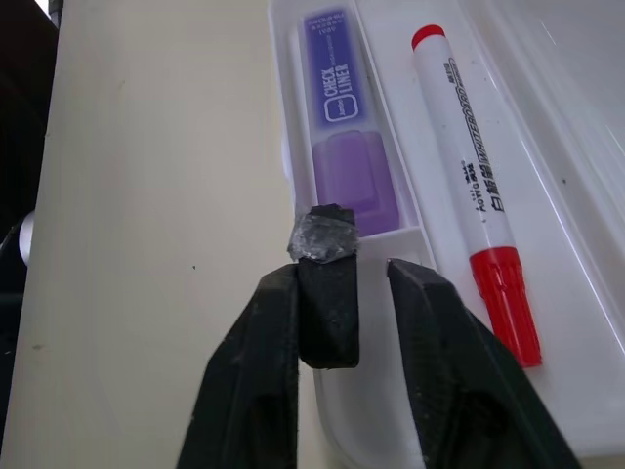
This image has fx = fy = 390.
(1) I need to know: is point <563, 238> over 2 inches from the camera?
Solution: Yep.
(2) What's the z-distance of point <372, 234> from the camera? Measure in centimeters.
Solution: About 13 centimeters.
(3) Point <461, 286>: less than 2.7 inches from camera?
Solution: Nope.
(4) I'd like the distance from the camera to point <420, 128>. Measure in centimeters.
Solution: About 15 centimeters.
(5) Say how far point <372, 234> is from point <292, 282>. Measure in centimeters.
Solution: About 5 centimeters.
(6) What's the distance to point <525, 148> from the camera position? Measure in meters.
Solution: About 0.14 meters.
